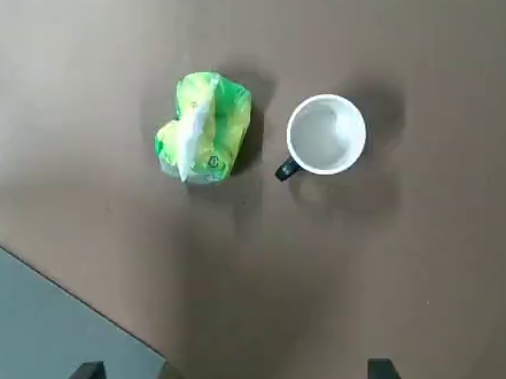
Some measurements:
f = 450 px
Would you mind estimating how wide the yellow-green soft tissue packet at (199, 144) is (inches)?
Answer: Approximately 3.5 in.
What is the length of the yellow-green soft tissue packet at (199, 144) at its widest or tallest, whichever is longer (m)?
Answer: That's around 0.140 m.
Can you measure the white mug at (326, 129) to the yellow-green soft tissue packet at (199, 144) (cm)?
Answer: Somewhere around 18.2 cm.
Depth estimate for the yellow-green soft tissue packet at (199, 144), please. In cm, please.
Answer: Somewhere near 53.9 cm.
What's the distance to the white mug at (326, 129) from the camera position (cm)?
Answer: Roughly 61.2 cm from the viewpoint.
